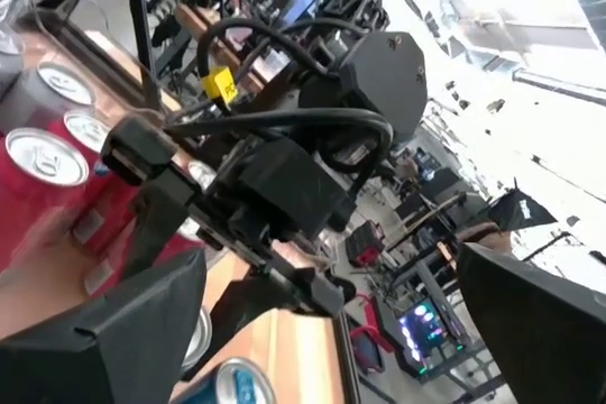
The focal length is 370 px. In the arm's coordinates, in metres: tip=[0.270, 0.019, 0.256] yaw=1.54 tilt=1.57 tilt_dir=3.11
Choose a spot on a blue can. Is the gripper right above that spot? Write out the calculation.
Blue can: at (235, 385)
Going straight down, the gripper lands: below the picture
Error right in the picture ≈ 0.007 m
Error up in the picture ≈ -0.009 m, after correcting for the viewing angle (in raw pixels, the point is above the landing spot)
Picture right, in the arm's axes = (cos(yaw), sin(yaw)) = (cos(1.54), sin(1.54)) = (0.031, 1.000)
Picture up, in the arm's axes = (-sin(yaw), cos(yaw)) = (-1.000, 0.031)
Move = error right × picture right + error up × picture up = 0.007 × (0.031, 1.000) + (-0.009) × (-1.000, 0.031) = (0.009, 0.007) m
New position = tip + move = (0.270, 0.019) + (0.009, 0.007) = (0.279, 0.026) m
Length of the move = √(0.009² + 0.007²) = 0.011 m
Lined up (within 0.02 m)? 0.011 < 0.02, so yes
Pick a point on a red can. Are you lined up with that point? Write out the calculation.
Red can: at (18, 195)
Going straight down, the gripper lands: below the picture
Error right in the picture ≈ -0.117 m
Error up in the picture ≈ 0.127 m
Picture right, in the arm's axes = (cos(yaw), sin(yaw)) = (cos(1.54), sin(1.54)) = (0.031, 1.000)
Picture up, in the arm's axes = (-sin(yaw), cos(yaw)) = (-1.000, 0.031)
Move = error right × picture right + error up × picture up = -0.117 × (0.031, 1.000) + 0.127 × (-1.000, 0.031) = (-0.131, -0.113) m
New position = tip + move = (0.270, 0.019) + (-0.131, -0.113) = (0.139, -0.094) m
Length of the move = √((-0.131)² + (-0.113)²) = 0.173 m
Lined up (within 0.02 m)? 0.173 ≥ 0.02, so no
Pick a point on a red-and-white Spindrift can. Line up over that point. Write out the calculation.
Red-and-white Spindrift can: at (51, 91)
Going straight down, the gripper lands: below the picture
Error right in the picture ≈ -0.182 m
Error up in the picture ≈ 0.234 m
Picture right, in the arm's axes = (cos(yaw), sin(yaw)) = (cos(1.54), sin(1.54)) = (0.031, 1.000)
Picture up, in the arm's axes = (-sin(yaw), cos(yaw)) = (-1.000, 0.031)
Move = error right × picture right + error up × picture up = -0.182 × (0.031, 1.000) + 0.234 × (-1.000, 0.031) = (-0.240, -0.175) m
New position = tip + move = (0.270, 0.019) + (-0.240, -0.175) = (0.030, -0.156) m
Length of the move = √((-0.240)² + (-0.175)²) = 0.297 m
Lined up before the move (within 0.02 m)? 0.297 ≥ 0.02, so no
